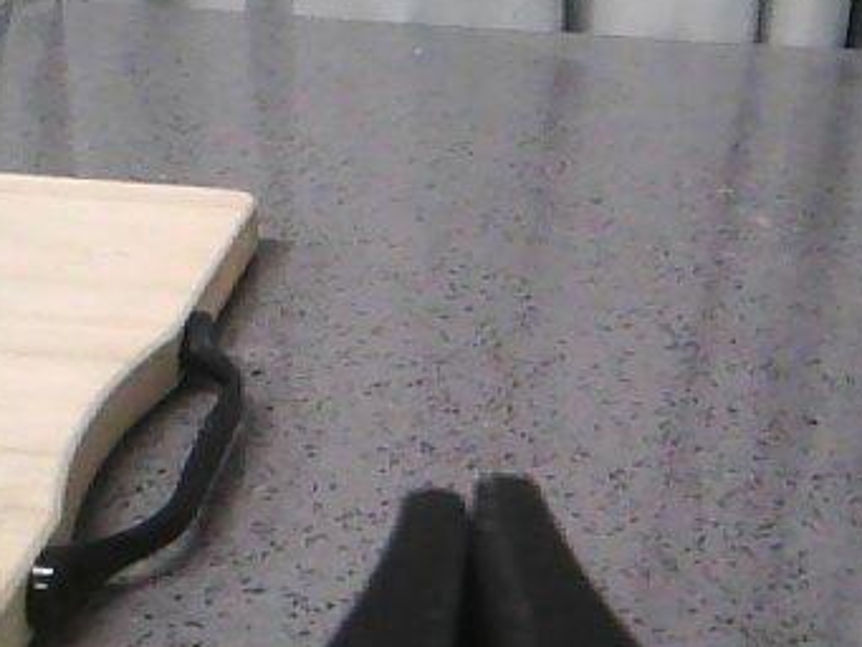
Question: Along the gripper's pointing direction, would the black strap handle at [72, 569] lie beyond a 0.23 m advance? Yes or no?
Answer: no

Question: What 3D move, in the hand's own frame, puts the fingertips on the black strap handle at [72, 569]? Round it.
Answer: left 8 cm, down 7 cm, forward 10 cm

